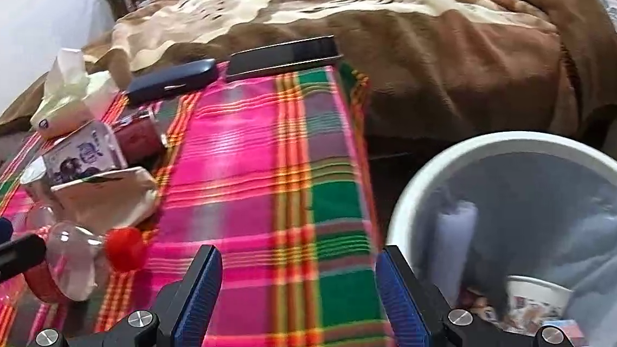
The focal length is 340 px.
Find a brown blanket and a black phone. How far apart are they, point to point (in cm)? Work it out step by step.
Brown blanket: at (467, 42), depth ≈ 56.3 cm
Black phone: at (290, 56), depth ≈ 43.0 cm
Gap in the image plane ≈ 36.2 cm
Depth gap = 56.3 − 43.0 = 13.3 cm
Total distance = √(gap in the image plane² + depth gap²) = √(36.2² + 13.3²) = 38.6 cm
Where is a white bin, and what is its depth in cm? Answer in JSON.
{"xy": [564, 216], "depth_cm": 23.0}
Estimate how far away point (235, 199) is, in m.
0.257
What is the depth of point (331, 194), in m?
0.241
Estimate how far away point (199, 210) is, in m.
0.256
